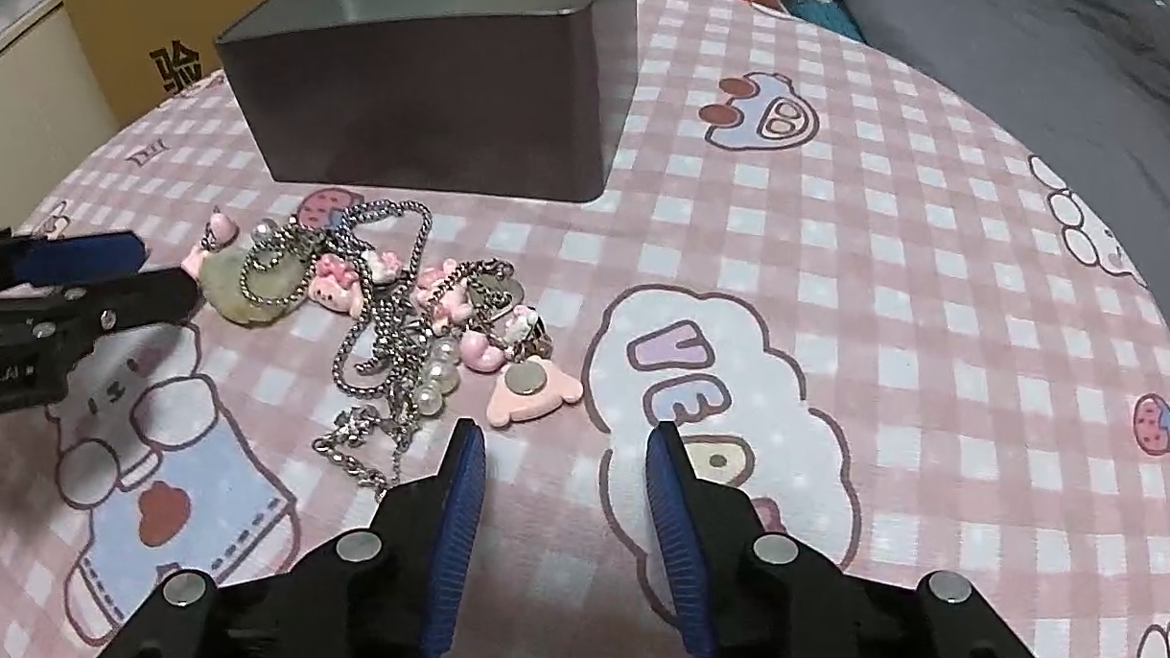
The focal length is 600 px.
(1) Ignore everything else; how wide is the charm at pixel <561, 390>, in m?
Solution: Approximately 0.022 meters.
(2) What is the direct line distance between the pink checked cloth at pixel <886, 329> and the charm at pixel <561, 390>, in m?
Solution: ~0.094 meters
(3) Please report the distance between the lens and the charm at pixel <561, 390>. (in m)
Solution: That's 0.148 meters.
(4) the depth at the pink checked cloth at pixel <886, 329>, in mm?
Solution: It's 151 millimeters away.
